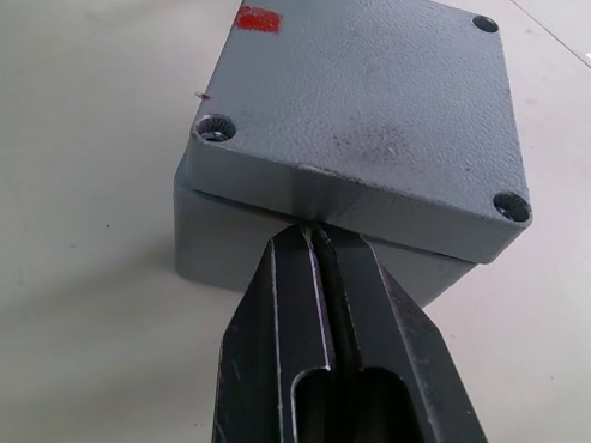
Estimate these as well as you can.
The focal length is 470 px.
The camera is separated from pixel (x=520, y=226) by 4 inches.
From the camera's viewpoint, the closer of pixel (x=441, y=188) and pixel (x=447, y=285) is pixel (x=441, y=188).
In the depth comparison of pixel (x=225, y=353) and pixel (x=389, y=20), the closer one is pixel (x=225, y=353).
